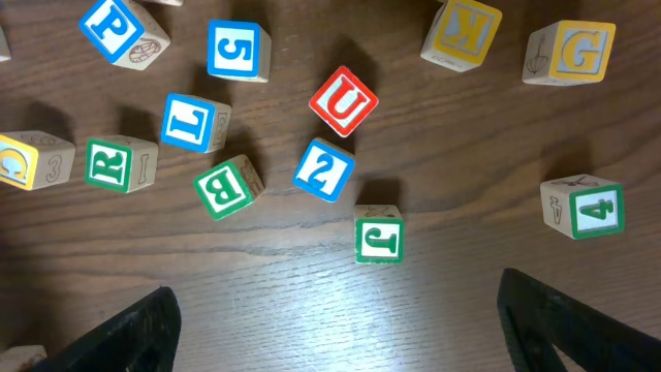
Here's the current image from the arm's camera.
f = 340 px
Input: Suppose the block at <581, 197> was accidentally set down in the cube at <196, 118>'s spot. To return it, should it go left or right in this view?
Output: right
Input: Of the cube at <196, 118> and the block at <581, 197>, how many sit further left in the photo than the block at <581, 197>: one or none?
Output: one
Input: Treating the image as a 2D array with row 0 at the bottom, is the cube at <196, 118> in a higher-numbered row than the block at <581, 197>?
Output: yes
